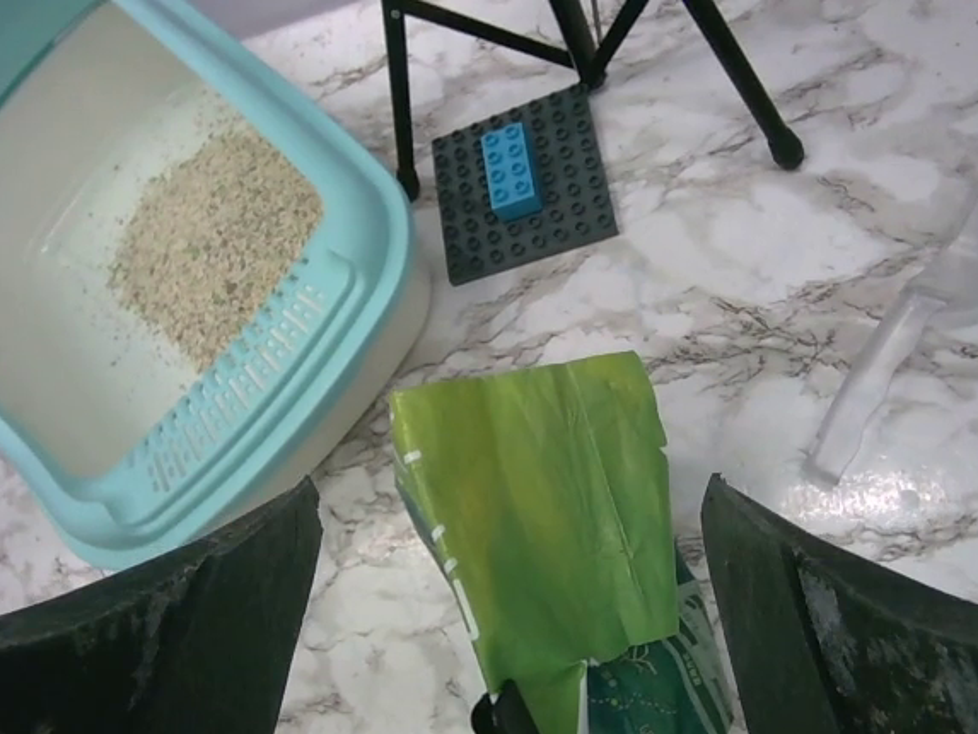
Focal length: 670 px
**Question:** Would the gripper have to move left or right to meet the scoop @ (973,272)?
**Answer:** I'm going with right.

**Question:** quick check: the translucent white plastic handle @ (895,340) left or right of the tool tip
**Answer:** Going by the photo, right.

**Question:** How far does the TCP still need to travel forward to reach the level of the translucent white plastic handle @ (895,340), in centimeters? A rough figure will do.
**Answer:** Around 20 cm to go.

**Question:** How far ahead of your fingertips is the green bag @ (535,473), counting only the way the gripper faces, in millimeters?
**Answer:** Approx. 70 mm.

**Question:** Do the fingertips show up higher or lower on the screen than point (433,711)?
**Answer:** The fingertips are higher in the frame.

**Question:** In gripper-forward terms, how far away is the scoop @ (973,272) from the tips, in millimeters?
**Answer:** About 230 mm, forward only.

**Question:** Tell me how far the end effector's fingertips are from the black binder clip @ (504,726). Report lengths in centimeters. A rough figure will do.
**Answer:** It's 12 cm.

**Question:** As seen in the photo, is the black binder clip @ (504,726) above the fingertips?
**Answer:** No.

